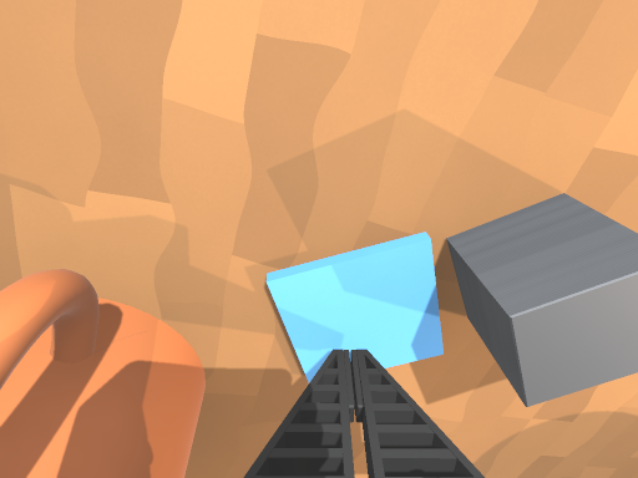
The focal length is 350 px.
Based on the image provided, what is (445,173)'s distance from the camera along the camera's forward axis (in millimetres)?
99

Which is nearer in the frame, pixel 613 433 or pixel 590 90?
pixel 590 90

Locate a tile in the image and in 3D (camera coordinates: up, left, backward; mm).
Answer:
(363, 304), at (-21, -14, -114)

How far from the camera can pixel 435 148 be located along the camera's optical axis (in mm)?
95

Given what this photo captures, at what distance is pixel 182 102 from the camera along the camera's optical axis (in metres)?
0.085

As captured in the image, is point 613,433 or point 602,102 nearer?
point 602,102

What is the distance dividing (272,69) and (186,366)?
0.312 feet

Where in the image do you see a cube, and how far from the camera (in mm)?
(552, 296), 78 mm

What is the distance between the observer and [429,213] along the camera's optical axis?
10.5cm

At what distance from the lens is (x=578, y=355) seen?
0.283 ft

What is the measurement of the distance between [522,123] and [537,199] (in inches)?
0.99

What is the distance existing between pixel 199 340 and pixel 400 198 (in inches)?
3.28

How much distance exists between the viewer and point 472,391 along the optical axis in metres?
0.149

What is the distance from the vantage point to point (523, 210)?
10.5 cm

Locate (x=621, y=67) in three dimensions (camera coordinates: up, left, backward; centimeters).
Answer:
(4.3, -7.6, -8.9)

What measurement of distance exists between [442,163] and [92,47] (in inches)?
3.53

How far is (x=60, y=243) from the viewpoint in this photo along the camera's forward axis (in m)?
0.100

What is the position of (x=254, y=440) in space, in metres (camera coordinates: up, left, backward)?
(-0.088, 0.028, -0.154)
